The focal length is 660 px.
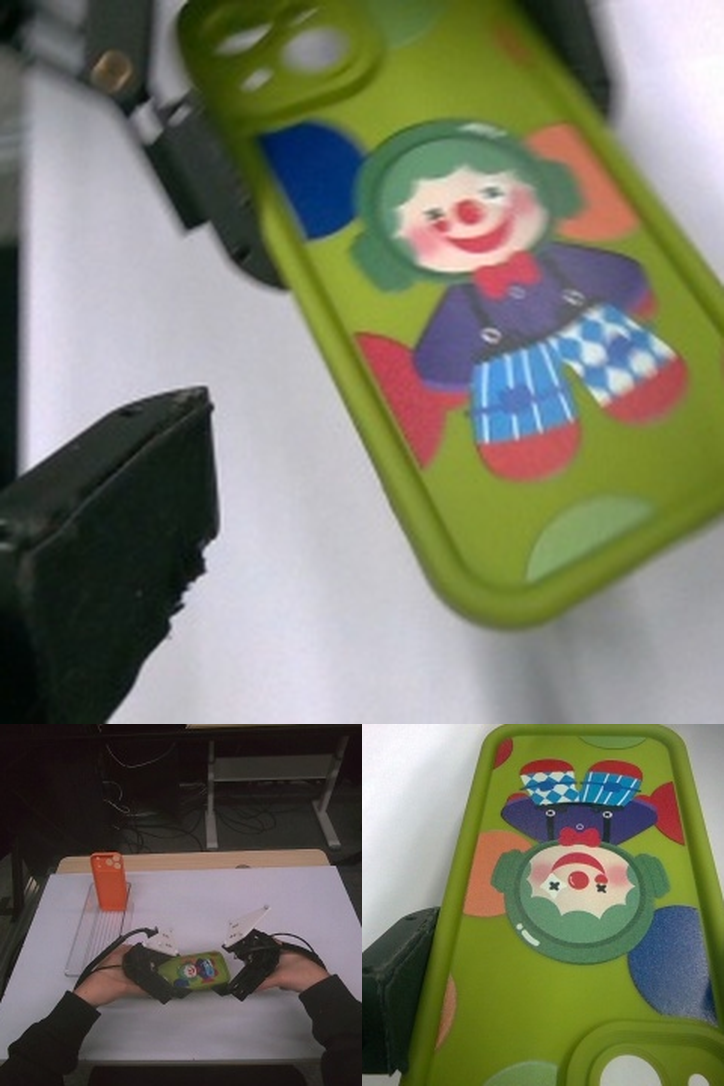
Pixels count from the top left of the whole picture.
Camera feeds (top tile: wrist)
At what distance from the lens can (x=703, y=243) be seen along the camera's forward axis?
0.21m

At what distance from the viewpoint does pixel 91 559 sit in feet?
0.22

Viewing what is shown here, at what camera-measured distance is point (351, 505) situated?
0.19 m

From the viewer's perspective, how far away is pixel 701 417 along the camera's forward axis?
10.9 centimetres

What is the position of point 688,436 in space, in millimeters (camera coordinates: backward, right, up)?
(-109, 58, -13)

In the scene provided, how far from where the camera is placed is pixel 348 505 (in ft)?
0.62

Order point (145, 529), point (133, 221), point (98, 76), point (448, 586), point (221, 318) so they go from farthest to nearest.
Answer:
point (133, 221) > point (221, 318) > point (98, 76) > point (448, 586) > point (145, 529)

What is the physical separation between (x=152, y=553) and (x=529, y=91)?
0.12 metres

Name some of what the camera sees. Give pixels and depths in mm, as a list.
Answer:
- case [499, 302]: 122 mm

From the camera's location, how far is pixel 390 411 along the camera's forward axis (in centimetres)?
11.6

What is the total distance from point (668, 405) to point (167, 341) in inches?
6.35

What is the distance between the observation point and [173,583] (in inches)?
3.26

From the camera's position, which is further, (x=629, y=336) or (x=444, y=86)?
(x=444, y=86)

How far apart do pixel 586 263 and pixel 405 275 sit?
0.04 meters

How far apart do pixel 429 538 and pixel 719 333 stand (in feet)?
0.22

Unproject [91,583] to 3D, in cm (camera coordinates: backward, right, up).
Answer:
(-6.7, -2.5, -2.1)

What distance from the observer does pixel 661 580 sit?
16.6 cm

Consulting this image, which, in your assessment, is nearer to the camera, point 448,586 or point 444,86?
point 448,586
